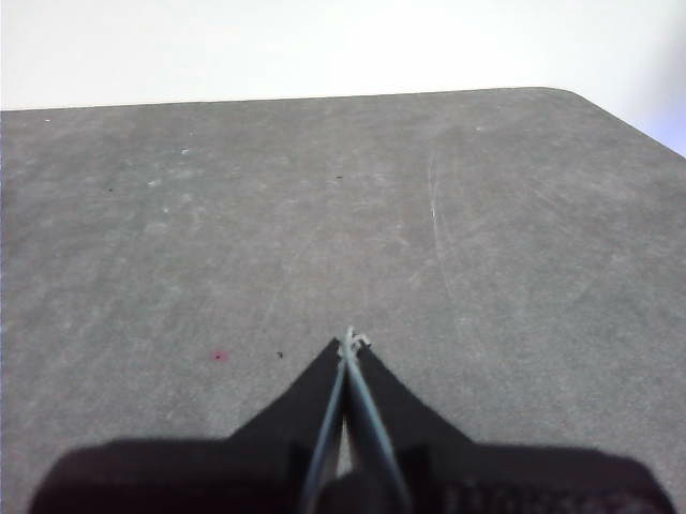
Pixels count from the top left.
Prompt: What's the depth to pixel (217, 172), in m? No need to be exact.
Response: Approximately 0.51 m.

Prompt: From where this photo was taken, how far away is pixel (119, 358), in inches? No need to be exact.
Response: Approximately 11 in.

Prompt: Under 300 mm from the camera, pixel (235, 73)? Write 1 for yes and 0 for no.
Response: 0

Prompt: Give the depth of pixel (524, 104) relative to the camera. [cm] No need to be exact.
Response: Approximately 70 cm.

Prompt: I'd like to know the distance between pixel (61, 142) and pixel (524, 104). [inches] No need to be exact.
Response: Approximately 24 in.

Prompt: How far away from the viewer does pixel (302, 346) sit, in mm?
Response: Approximately 296 mm.

